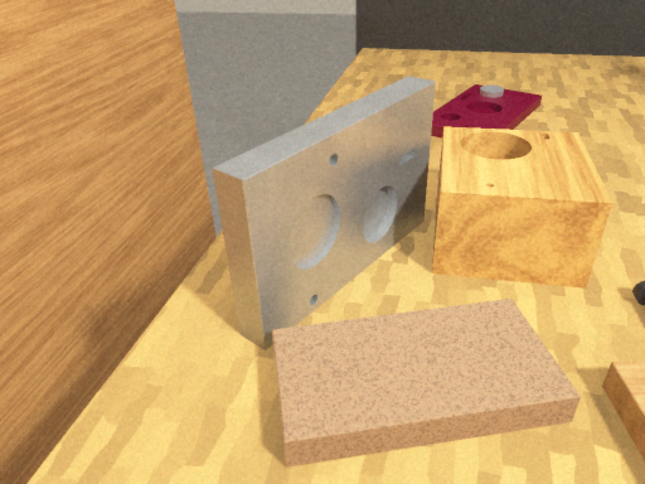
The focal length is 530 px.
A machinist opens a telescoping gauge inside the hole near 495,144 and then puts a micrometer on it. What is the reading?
5 centimeters

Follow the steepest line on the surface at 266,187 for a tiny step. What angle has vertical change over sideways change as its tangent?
90 degrees

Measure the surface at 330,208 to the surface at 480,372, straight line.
13 centimeters

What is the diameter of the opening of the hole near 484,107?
4 centimeters

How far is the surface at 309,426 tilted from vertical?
90 degrees

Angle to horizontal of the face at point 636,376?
0 degrees

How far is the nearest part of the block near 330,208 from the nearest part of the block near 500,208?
1 centimeter

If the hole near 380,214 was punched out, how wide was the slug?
4 centimeters

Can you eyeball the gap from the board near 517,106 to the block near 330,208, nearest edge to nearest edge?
16 centimeters

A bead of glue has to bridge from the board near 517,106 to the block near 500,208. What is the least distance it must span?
11 centimeters

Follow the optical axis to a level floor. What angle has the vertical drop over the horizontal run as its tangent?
34 degrees

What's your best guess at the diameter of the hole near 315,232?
5 centimeters

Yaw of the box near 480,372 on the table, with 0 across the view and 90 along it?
9 degrees

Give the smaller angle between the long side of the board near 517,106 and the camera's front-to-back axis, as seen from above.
38 degrees

